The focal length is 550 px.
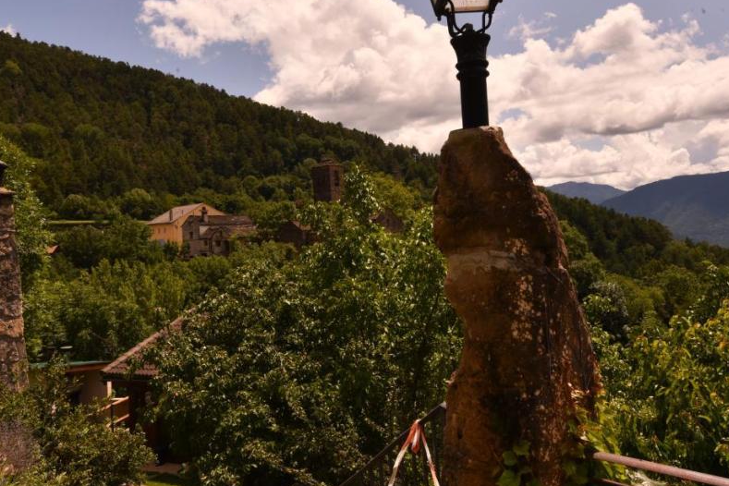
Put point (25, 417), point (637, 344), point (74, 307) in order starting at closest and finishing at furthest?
point (637, 344)
point (25, 417)
point (74, 307)

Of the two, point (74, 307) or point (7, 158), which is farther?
point (74, 307)

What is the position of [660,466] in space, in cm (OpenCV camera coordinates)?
(105, 78, 210)

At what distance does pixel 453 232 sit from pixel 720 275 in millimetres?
6727

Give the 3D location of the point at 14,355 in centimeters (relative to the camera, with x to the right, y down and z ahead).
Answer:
(-543, 172, 853)

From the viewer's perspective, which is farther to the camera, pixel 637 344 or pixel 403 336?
pixel 403 336

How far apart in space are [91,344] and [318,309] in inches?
1118

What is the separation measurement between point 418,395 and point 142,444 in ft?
14.9

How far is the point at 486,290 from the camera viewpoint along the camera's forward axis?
2554 mm

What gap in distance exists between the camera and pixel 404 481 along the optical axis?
434cm

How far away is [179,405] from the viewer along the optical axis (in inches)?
425

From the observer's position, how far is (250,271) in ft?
42.2

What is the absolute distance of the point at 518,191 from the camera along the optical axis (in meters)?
2.63

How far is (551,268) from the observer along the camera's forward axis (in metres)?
2.67

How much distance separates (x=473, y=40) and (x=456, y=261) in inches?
40.2

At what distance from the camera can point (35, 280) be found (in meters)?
14.2

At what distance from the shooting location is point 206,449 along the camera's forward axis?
35.2 feet

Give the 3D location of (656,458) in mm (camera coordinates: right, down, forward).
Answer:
(1761, 1288, 3577)

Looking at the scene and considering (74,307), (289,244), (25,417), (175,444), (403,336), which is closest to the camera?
(25,417)

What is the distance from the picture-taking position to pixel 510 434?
2.46 meters

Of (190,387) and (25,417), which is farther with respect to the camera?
(190,387)

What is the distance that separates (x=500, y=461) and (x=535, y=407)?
27 cm

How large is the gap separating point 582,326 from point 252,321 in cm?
979
